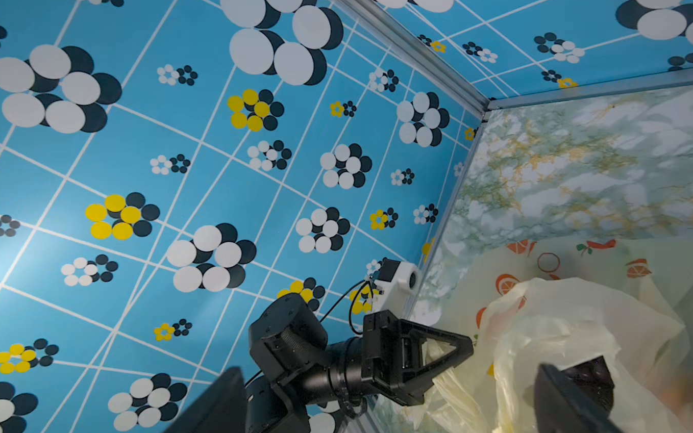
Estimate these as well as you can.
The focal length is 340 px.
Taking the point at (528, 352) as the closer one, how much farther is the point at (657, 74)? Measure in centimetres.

24.8cm

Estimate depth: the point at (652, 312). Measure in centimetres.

28.5cm

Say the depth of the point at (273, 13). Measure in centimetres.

65.7cm

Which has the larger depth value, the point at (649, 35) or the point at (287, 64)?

the point at (287, 64)

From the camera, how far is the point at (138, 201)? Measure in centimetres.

64.4cm

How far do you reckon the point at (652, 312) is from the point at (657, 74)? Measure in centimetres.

40.4cm

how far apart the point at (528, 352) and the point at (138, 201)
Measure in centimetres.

64.8cm

